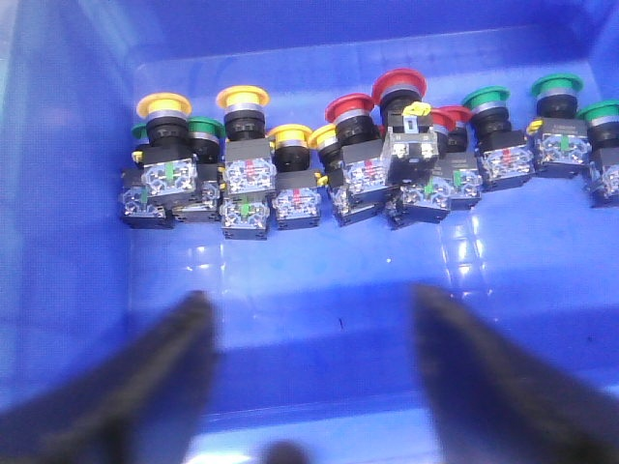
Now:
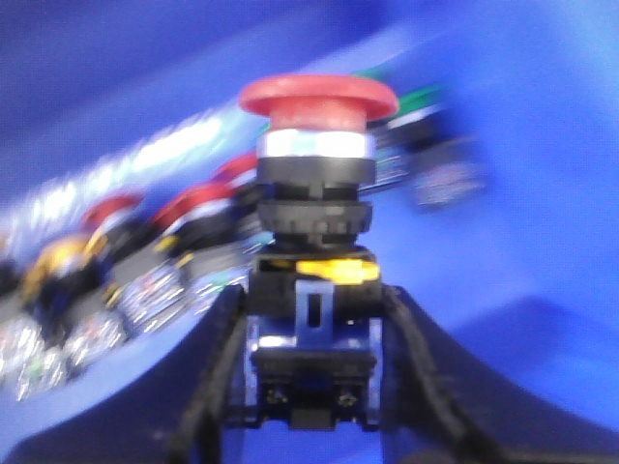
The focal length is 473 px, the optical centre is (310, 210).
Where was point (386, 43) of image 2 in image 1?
[584, 67]
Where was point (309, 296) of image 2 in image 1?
moved
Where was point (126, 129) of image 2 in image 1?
[351, 67]
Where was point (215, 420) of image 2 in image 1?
on the gripper
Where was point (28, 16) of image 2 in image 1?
out of view
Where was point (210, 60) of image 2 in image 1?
[433, 38]
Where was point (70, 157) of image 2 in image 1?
[300, 74]
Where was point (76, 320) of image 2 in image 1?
[285, 186]
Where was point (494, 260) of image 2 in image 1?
out of view
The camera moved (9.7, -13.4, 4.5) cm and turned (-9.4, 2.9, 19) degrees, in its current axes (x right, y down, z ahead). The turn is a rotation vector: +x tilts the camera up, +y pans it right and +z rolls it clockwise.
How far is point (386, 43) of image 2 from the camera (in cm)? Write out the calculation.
In image 1: (584, 67)
Lens distortion: small
Corrected for the turn = (584, 67) rotated by (9.4, -2.9, -19) degrees = (497, -101)
Shift in y = -101 − 43 = -144 px
Pixels from centre = -101 − 210 = -311 px
Depth = (focal length × move down − pixels from centre × move ahead) ÷ shift = (473 × (-13.4) − (-311) × 4.5) ÷ (-144) = (-6338.2 − (-1399.5)) ÷ (-144) = -4938.7 ÷ (-144) = 34.3 cm
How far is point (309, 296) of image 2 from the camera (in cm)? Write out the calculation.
In image 1: it moved, so can't triangulate
Depth by eye ≈ 10.2 cm
